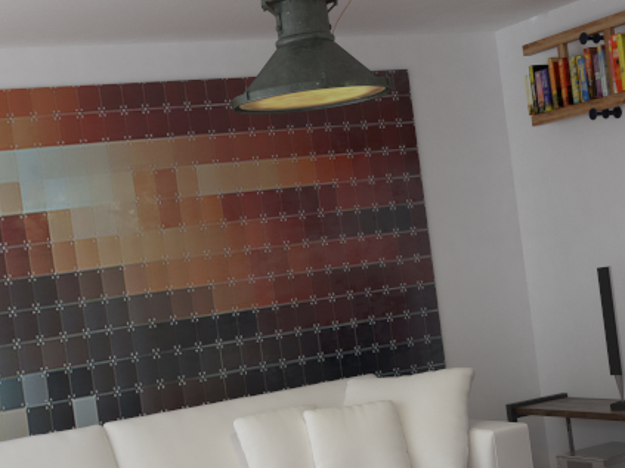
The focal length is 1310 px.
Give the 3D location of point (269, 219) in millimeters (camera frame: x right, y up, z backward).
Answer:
(-211, 71, -6480)

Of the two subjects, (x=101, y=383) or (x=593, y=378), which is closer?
(x=101, y=383)

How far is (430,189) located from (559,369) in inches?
47.1

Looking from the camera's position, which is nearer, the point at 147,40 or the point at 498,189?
the point at 147,40

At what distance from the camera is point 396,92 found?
688cm

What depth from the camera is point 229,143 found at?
21.0 ft

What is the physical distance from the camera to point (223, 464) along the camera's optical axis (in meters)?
5.34

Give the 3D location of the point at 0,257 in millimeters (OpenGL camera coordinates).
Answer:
(-1386, -107, -5853)

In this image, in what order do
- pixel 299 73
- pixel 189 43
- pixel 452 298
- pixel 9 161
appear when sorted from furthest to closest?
pixel 452 298, pixel 189 43, pixel 9 161, pixel 299 73

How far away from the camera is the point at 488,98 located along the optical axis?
7168 millimetres

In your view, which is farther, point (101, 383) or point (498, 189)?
point (498, 189)

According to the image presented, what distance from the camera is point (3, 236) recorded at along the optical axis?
5.86 meters

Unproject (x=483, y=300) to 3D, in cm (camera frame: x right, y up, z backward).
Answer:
(93, -36, -705)

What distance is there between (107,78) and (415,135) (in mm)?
1692

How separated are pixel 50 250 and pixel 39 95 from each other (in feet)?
2.32

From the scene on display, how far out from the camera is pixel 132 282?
613 cm

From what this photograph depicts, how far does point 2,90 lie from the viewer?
19.4 feet

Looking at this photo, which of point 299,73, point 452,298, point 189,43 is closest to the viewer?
point 299,73

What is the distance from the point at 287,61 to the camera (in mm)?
4512

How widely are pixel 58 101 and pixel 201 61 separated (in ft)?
2.48

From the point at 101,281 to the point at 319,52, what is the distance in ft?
6.62

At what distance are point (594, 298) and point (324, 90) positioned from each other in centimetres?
272

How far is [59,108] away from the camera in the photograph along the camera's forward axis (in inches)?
238
